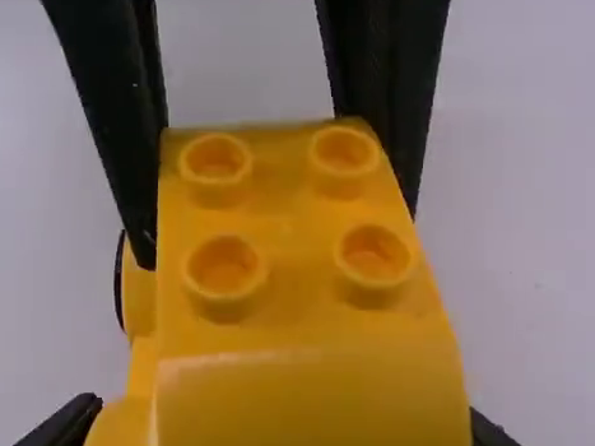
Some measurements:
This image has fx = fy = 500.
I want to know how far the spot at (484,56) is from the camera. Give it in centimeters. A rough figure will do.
20 centimeters.
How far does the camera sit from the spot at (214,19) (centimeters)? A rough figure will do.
21 centimeters.
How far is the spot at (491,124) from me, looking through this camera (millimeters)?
177 millimeters.
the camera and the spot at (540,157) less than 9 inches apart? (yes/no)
Yes.
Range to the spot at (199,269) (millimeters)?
63 millimeters.
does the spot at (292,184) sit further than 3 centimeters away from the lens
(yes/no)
Yes.
